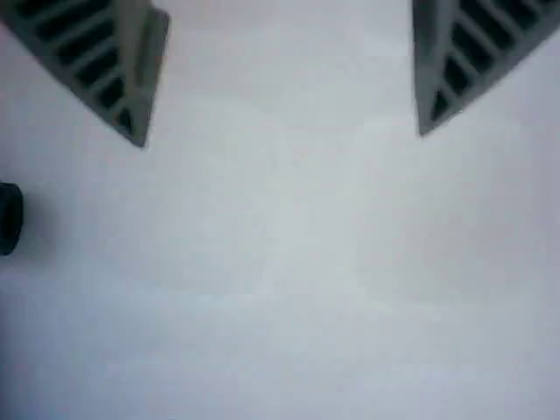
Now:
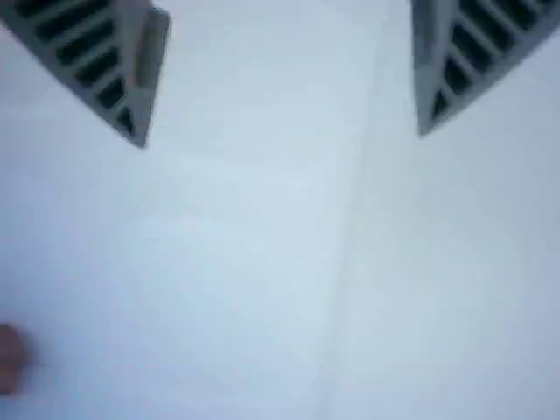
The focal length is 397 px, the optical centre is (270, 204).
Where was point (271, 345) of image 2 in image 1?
[228, 271]
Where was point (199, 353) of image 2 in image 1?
[160, 288]
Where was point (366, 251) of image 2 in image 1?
[310, 171]
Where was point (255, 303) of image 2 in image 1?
[207, 234]
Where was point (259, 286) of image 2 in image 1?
[209, 217]
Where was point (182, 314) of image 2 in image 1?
[137, 253]
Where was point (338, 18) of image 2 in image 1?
out of view
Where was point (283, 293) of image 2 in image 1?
[234, 221]
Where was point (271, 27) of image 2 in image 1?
out of view
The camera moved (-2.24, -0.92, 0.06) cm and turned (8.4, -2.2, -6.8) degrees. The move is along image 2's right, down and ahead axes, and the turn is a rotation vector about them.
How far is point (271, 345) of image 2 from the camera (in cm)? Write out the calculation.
Same point in image 1: (228, 271)
Lens distortion: small
Corrected for the turn = (228, 271) rotated by (-8.4, 2.2, 6.8) degrees = (231, 328)
Disparity in x = 231 - 271 = -40 px
Pixels from centre = 231 - 270 = -39 px
Depth = (focal length * move right - pixels from centre * move ahead) / disparity = (397 * (-2.24) - (-39) * 0.06) / (-40) = (-889.28 - (-2.34)) / (-40) = -886.94 / (-40) = 22.2 cm
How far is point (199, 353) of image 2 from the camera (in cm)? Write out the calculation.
Same point in image 1: (160, 288)
Lens distortion: small
Corrected for the turn = (160, 288) rotated by (-8.4, 2.2, 6.8) degrees = (159, 336)
Disparity in x = 159 - 199 = -40 px
Pixels from centre = 159 - 270 = -111 px
Depth = (focal length * move right - pixels from centre * move ahead) / disparity = (397 * (-2.24) - (-111) * 0.06) / (-40) = (-889.28 - (-6.66)) / (-40) = -882.62 / (-40) = 22.1 cm
